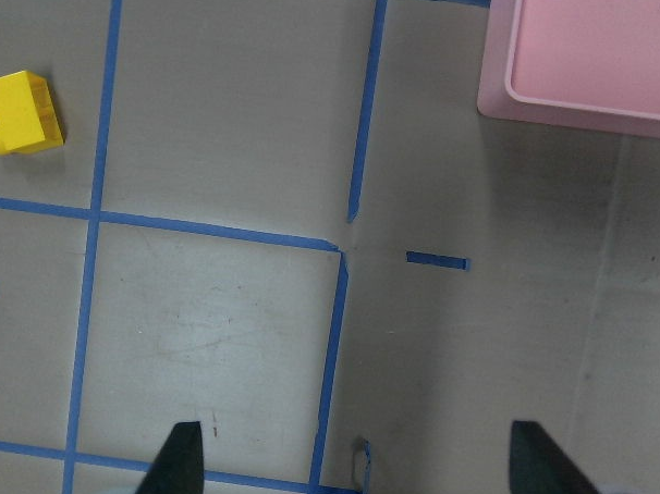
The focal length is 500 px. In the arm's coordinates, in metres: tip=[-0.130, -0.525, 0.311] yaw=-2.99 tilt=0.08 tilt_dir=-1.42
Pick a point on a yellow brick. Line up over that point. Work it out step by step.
Yellow brick: pixel (19, 114)
Spot straight below the gripper: (336, 297)
Offset right in the picture ≈ -0.276 m
Offset up in the picture ≈ 0.171 m
Picture right, in the arm's axes = (cos(yaw), sin(yaw)) = (cos(-2.99), sin(-2.99)) = (-0.989, -0.151)
Picture up, in the arm's axes = (-sin(yaw), cos(yaw)) = (0.151, -0.989)
Move = offset right × picture right + offset up × picture up = -0.276 × (-0.989, -0.151) + 0.171 × (0.151, -0.989) = (0.299, -0.127) m
Goal = tip + move = (-0.130, -0.525) + (0.299, -0.127) = (0.169, -0.652) m
Distance to move = √(0.299² + (-0.127)²) = 0.325 m
Lined up before the move (within 0.02 m)? 0.325 ≥ 0.02, so no
